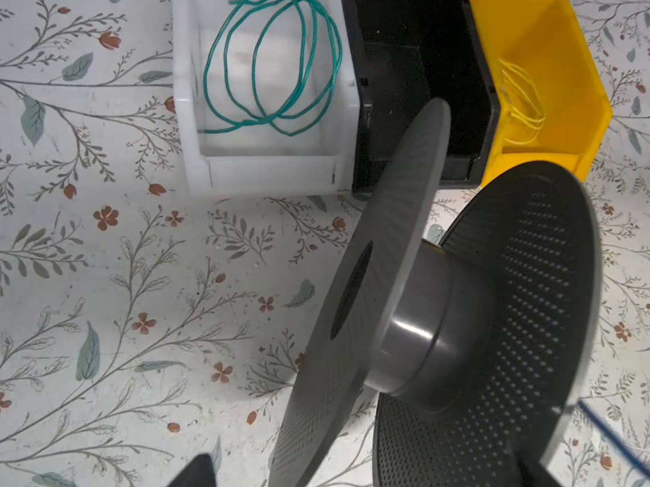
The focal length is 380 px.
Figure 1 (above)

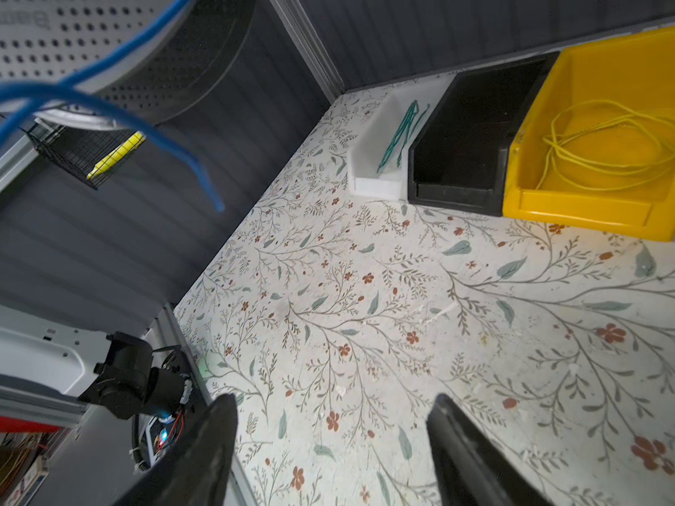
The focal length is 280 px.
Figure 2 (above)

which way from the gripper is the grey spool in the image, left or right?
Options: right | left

left

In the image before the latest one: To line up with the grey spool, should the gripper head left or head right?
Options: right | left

right

